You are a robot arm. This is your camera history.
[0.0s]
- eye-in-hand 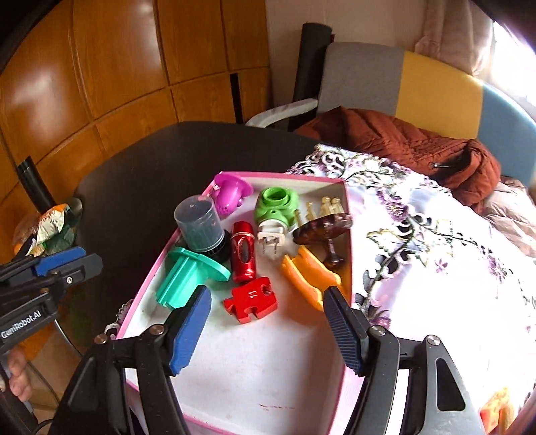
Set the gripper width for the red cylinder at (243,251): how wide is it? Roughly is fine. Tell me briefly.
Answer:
About 0.02 m.
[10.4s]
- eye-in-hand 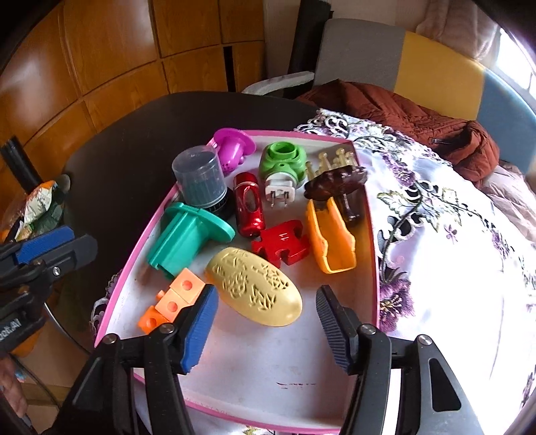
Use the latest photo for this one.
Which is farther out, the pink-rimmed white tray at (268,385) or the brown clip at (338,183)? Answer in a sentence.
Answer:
The brown clip is further away.
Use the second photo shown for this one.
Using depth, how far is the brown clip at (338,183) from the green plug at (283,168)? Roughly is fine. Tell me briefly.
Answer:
0.06 m or so.
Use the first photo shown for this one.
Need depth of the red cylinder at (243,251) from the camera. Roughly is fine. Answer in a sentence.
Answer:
It's 0.20 m away.
